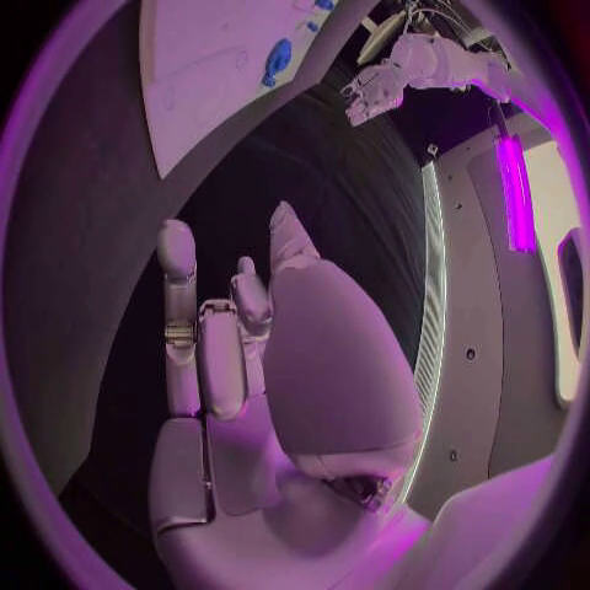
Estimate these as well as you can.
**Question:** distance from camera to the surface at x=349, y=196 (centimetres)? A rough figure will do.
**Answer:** 99cm from the camera.

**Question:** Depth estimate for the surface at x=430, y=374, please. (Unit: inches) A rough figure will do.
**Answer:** That's 52in.

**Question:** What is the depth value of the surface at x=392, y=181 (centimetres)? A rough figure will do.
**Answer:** Maybe 134cm.

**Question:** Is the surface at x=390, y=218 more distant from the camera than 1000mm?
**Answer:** yes

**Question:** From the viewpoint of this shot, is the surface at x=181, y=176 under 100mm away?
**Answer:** no

